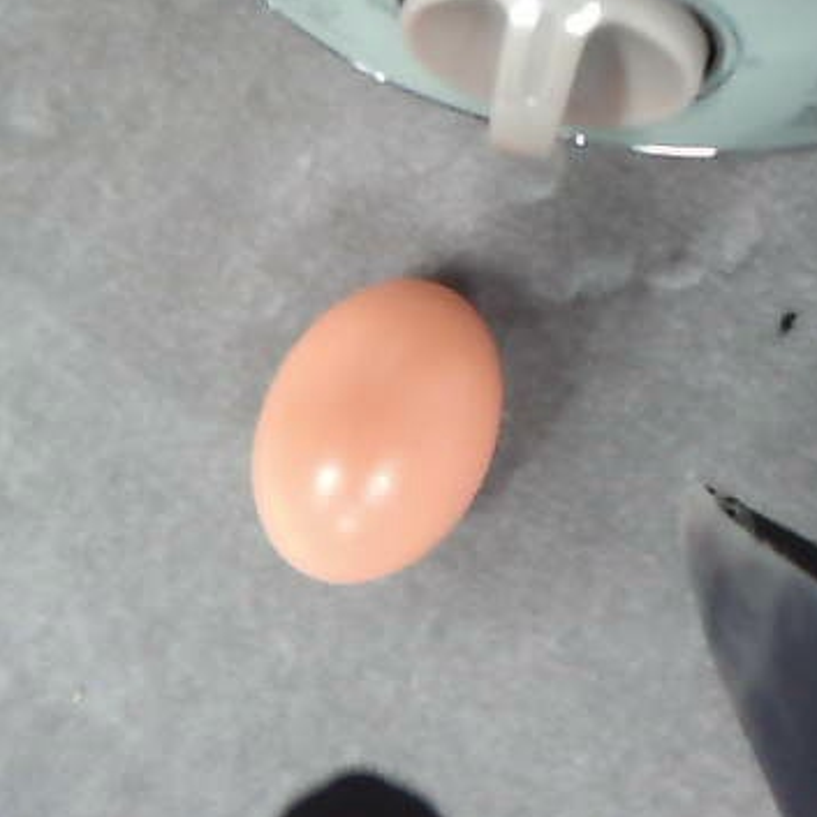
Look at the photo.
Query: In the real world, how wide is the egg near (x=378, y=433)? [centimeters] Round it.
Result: roughly 4 centimeters
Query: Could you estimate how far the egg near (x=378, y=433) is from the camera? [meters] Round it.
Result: roughly 0.18 meters
